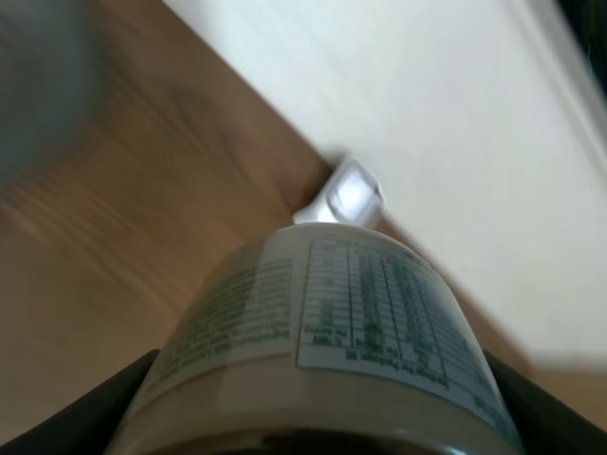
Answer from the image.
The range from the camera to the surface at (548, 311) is 85.8 centimeters.
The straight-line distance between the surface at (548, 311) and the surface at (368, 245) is 93.2 centimeters.
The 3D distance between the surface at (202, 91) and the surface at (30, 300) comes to 34.1 centimeters.
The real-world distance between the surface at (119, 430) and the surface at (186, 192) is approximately 49.4 centimeters.
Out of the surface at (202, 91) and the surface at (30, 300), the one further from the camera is the surface at (202, 91).
